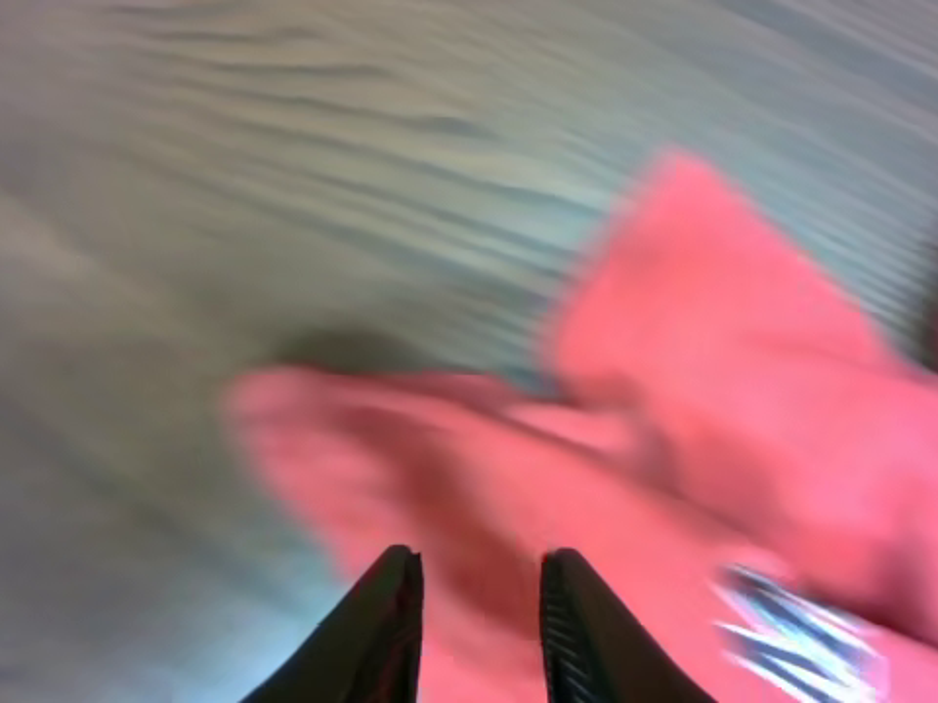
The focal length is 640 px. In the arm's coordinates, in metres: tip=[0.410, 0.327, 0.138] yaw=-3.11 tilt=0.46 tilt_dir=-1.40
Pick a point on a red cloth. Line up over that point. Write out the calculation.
Red cloth: at (751, 446)
Where the gripper would land: (505, 456)
Offset right in the picture ≈ 0.088 m
Offset up in the picture ≈ 0.003 m
Picture right, in the arm's axes = (cos(yaw), sin(yaw)) = (cos(-3.11), sin(-3.11)) = (-1.000, -0.032)
Picture up, in the arm's axes = (-sin(yaw), cos(yaw)) = (0.032, -1.000)
Move = offset right × picture right + offset up × picture up = 0.088 × (-1.000, -0.032) + 0.003 × (0.032, -1.000) = (-0.088, -0.006) m
New position = tip + move = (0.410, 0.327) + (-0.088, -0.006) = (0.322, 0.321) m
Length of the move = √((-0.088)² + (-0.006)²) = 0.088 m
Lined up already (within 0.02 m)? 0.088 ≥ 0.02, so no
